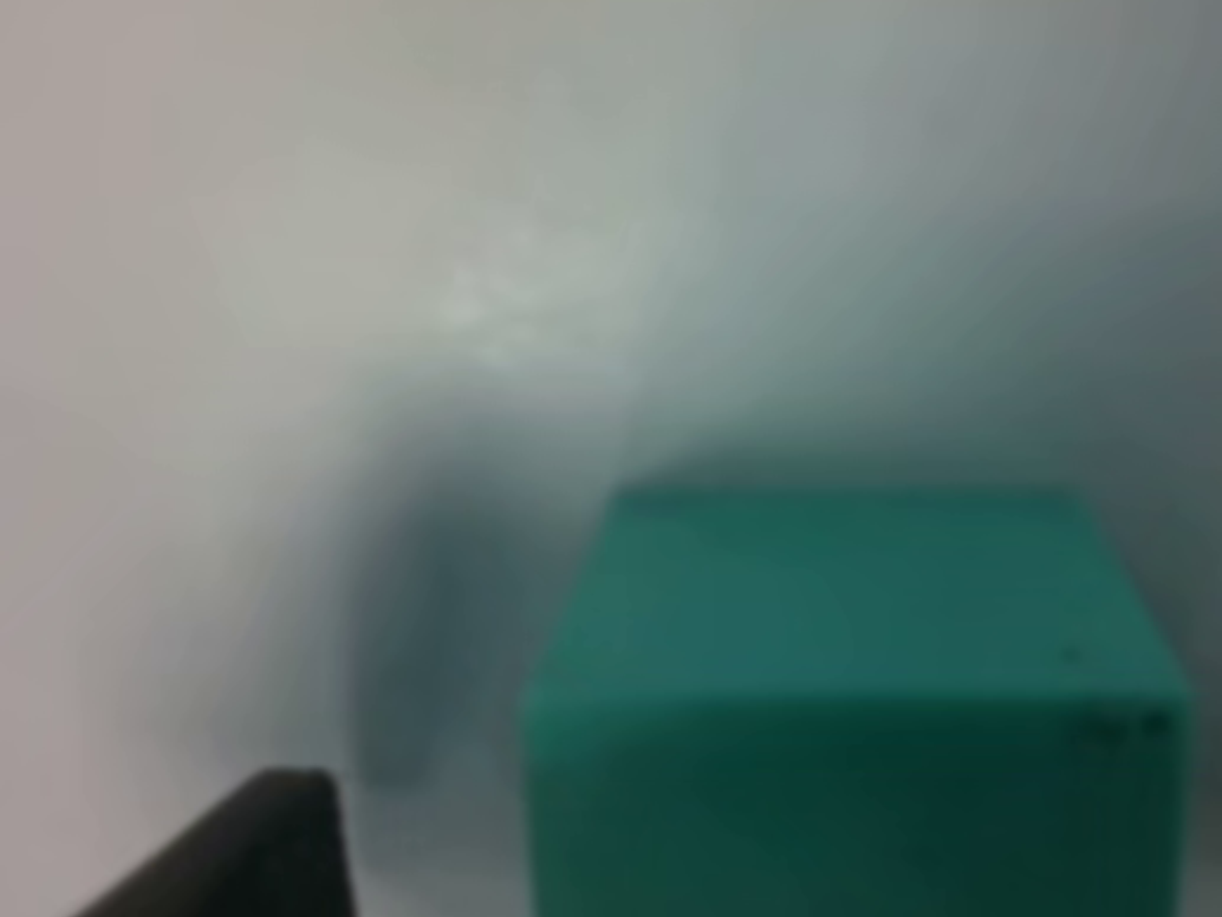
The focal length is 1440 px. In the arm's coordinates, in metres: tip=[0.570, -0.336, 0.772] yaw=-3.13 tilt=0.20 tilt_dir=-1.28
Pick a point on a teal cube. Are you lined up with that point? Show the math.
Teal cube: at (849, 700)
Spot straight below the gripper: (791, 821)
Gap right in the image ≈ 0.003 m
Gap up in the image ≈ 0.022 m
Image right, in the arm's axes = (cos(yaw), sin(yaw)) = (cos(-3.13), sin(-3.13)) = (-1.000, -0.012)
Image up, in the arm's axes = (-sin(yaw), cos(yaw)) = (0.012, -1.000)
Move = gap right · image right + gap up · image up = 0.003 · (-1.000, -0.012) + 0.022 · (0.012, -1.000) = (-0.003, -0.022) m
Goal = tip + move = (0.570, -0.336) + (-0.003, -0.022) = (0.567, -0.358) m
Distance to move = √((-0.003)² + (-0.022)²) = 0.022 m
Lined up (within 0.02 m)? 0.022 ≥ 0.02, so no
